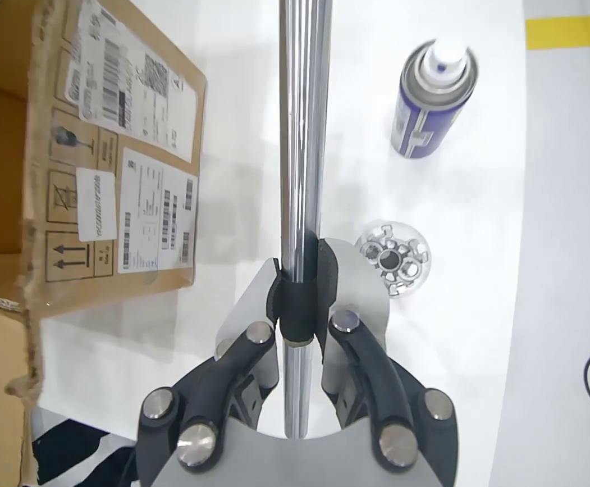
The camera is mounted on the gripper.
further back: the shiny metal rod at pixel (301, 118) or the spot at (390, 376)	The shiny metal rod at pixel (301, 118).
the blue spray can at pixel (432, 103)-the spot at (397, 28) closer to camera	The blue spray can at pixel (432, 103).
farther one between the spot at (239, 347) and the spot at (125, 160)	The spot at (125, 160).
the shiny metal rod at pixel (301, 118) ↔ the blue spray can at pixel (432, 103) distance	0.106m.
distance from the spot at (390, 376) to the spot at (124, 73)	0.256m.
